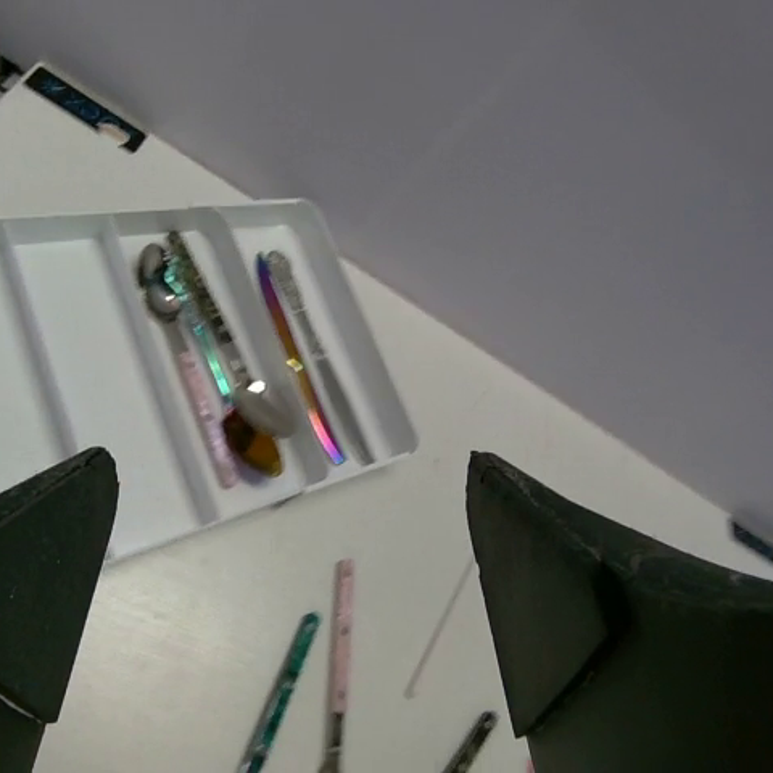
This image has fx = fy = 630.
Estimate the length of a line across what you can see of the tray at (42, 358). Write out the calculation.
True span ~ 26.4 cm
Edge pixels: (114, 214), (198, 528)
Apparent span = sqrt((198 - 114)**2 + (528 - 214)**2) = 325 px
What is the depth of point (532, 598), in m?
0.103
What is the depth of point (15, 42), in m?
0.571
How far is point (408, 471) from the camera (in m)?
0.599
